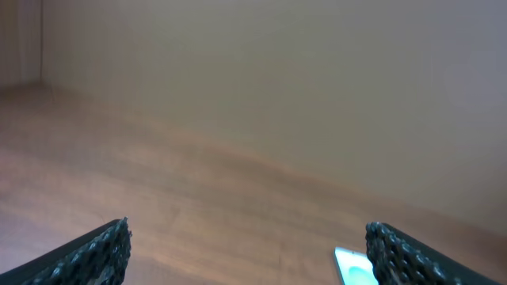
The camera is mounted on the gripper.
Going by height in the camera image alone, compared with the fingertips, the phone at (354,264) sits lower.
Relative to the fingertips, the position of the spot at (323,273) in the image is lower.
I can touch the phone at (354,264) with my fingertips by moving 16 cm to the right, 28 cm down and 21 cm forward.
